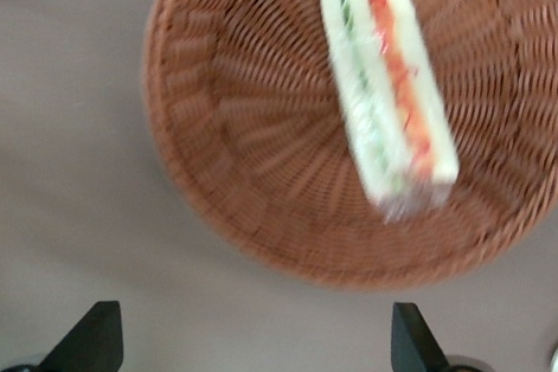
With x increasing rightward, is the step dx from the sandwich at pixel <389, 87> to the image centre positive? No
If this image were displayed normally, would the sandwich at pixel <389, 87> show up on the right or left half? Right
